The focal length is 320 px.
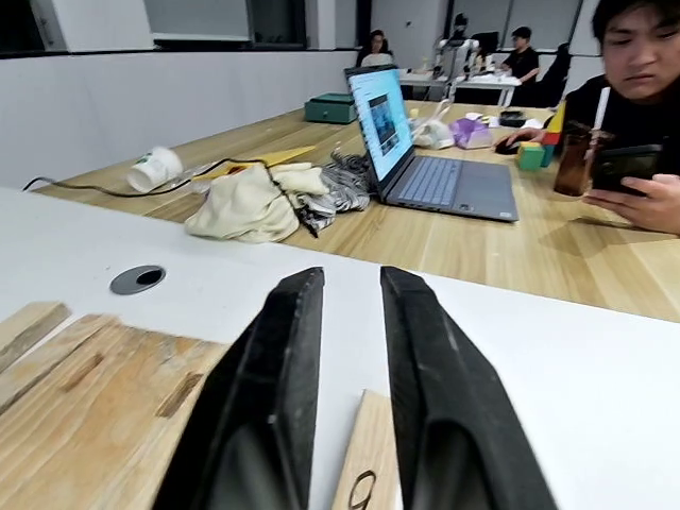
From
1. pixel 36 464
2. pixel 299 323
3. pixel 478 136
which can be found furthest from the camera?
pixel 478 136

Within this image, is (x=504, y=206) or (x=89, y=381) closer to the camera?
(x=89, y=381)

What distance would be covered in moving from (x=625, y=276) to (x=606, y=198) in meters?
0.149

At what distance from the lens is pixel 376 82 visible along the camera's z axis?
64.9 centimetres

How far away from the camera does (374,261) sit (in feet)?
1.478

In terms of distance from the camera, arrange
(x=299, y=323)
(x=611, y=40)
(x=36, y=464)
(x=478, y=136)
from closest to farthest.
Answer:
1. (x=299, y=323)
2. (x=36, y=464)
3. (x=611, y=40)
4. (x=478, y=136)

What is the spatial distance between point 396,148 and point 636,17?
0.442 m

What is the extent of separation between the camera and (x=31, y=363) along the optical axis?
265 mm

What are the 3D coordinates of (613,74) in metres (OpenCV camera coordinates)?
(0.485, -0.348, 0.576)

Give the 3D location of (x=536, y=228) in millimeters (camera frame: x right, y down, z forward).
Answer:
(316, -63, 537)

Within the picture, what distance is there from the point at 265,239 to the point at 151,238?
17.3 cm

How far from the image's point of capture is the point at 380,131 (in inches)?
25.20

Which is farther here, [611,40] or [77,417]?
[611,40]

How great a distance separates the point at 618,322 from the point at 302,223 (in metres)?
0.431

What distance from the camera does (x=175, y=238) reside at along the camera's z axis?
19.19 inches

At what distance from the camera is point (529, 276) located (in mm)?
423

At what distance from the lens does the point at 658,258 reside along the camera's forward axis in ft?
1.524

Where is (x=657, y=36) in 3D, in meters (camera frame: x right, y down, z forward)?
(0.506, -0.374, 0.501)

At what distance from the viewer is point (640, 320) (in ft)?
1.162

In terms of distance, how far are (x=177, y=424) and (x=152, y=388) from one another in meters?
0.042

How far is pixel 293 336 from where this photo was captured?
6.5 centimetres

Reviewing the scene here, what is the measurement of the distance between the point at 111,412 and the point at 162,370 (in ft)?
0.136
